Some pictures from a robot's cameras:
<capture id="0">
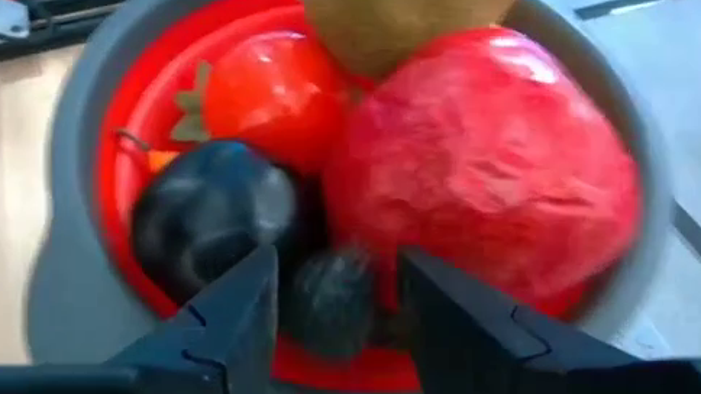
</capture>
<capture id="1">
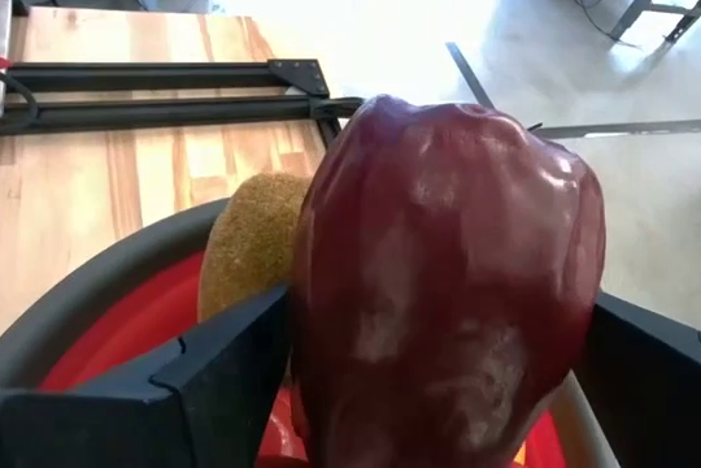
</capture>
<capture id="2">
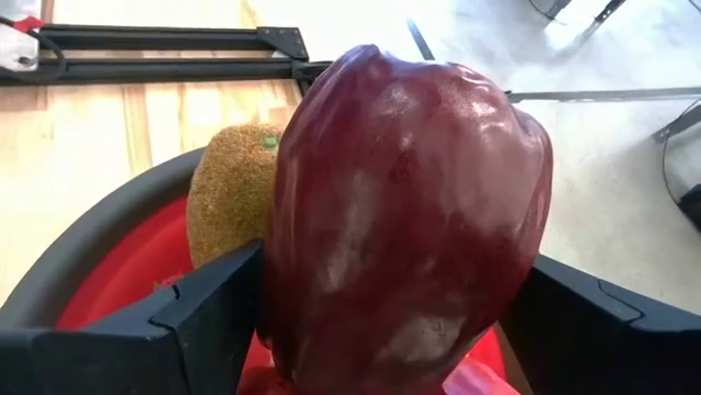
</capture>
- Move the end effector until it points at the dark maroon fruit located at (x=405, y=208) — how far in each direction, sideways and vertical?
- That's 0.0 cm to the right and 3.0 cm up.
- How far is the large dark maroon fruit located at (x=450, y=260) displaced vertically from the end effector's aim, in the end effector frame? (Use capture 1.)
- You need 2.4 cm up.
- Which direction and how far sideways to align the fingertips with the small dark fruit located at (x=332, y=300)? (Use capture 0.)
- Around 0.3 cm to the left.
